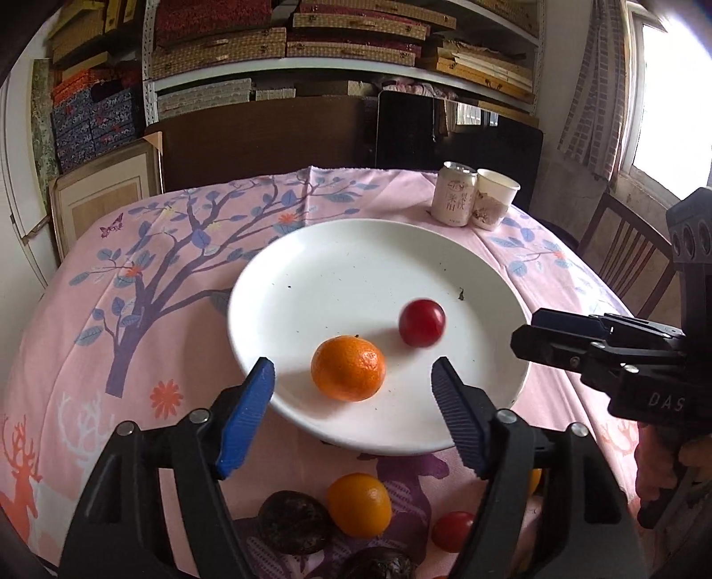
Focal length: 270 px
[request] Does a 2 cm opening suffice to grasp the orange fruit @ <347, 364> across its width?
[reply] nope
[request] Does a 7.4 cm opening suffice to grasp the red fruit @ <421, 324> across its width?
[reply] yep
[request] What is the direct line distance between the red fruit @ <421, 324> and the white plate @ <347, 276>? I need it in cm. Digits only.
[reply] 10.5
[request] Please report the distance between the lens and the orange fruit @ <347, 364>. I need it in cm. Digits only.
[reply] 15.2
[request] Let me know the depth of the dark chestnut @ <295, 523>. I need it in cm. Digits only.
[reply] 10.3
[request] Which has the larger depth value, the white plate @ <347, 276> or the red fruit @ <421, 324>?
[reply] white plate
